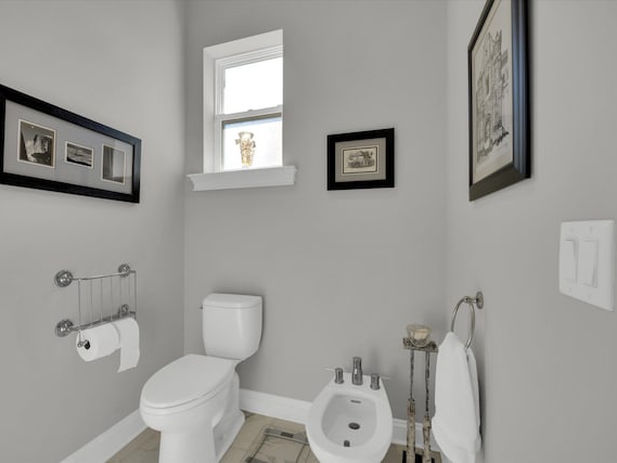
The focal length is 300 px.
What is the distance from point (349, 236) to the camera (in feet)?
5.98

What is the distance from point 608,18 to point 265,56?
6.97ft

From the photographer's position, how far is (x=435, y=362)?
5.53ft

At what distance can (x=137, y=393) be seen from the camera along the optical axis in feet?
5.86

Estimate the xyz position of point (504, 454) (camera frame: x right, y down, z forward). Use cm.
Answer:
(48, 55, 77)

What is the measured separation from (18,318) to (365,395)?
1589mm

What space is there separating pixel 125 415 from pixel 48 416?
1.49 feet

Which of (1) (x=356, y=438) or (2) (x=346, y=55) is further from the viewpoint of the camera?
(2) (x=346, y=55)

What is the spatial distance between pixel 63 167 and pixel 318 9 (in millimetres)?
1703

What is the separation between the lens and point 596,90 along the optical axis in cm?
44

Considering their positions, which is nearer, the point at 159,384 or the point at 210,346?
the point at 159,384

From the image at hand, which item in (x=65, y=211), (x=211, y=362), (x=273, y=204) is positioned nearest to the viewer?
(x=65, y=211)

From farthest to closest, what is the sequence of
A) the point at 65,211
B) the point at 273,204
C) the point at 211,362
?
1. the point at 273,204
2. the point at 211,362
3. the point at 65,211

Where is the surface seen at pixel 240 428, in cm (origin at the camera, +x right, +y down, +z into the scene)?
(-42, 119, 181)

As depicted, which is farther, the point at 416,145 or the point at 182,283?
the point at 182,283

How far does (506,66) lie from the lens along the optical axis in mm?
771

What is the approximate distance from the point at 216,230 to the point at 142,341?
826 mm

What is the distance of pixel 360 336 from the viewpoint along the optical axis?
70.8 inches

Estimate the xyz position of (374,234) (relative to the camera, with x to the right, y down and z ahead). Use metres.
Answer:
(0.38, 0.02, 1.78)

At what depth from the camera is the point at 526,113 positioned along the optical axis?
67cm

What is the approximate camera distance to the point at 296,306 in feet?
6.31

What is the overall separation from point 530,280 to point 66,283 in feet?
5.73

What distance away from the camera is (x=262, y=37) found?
6.72 ft
